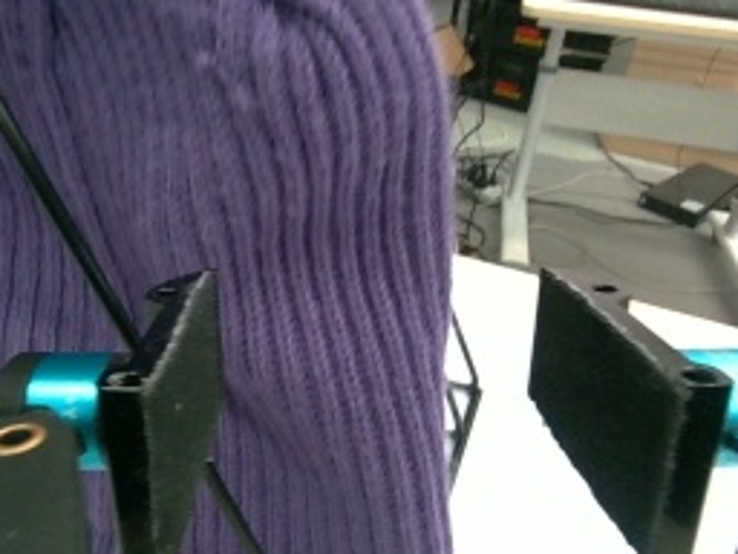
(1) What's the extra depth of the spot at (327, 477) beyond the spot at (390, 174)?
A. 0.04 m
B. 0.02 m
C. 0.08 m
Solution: B. 0.02 m
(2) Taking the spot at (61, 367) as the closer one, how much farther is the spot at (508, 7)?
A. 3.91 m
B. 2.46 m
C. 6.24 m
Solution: B. 2.46 m
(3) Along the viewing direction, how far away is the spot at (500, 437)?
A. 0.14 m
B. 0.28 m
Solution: B. 0.28 m
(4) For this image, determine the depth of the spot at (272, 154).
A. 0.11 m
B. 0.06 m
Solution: A. 0.11 m
